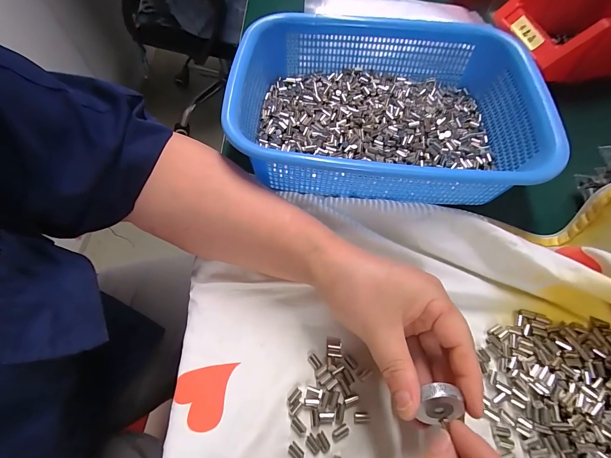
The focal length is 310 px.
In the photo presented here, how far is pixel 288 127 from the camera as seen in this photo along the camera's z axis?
0.325 metres

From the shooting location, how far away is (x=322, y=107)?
1.105 feet

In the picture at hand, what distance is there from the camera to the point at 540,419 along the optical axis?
218mm

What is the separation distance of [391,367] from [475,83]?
33.5 centimetres

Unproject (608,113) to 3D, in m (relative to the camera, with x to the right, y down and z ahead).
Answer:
(0.382, -0.146, 0.388)

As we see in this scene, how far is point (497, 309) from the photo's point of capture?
0.259 metres

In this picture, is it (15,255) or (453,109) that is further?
(453,109)

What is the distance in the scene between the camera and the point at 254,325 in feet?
0.814

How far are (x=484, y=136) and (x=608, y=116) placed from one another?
201mm

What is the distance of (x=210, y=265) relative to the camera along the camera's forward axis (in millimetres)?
272

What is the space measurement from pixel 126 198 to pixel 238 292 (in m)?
0.117

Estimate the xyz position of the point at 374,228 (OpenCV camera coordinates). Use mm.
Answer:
(60, -1, 271)

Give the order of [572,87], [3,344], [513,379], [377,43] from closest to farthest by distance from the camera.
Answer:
[3,344] → [513,379] → [377,43] → [572,87]

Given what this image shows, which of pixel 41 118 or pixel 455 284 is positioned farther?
pixel 455 284

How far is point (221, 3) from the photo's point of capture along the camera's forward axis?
0.808 m

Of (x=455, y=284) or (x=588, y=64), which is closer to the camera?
(x=455, y=284)

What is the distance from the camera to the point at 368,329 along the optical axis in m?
0.190

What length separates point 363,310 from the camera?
0.627 feet

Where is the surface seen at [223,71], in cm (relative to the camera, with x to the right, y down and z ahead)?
(-37.2, -71.6, 140.2)

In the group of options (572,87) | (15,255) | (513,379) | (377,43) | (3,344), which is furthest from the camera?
(572,87)

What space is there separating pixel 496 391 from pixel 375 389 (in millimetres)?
91

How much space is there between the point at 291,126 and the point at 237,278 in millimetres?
168

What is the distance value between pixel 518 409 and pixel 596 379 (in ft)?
0.207
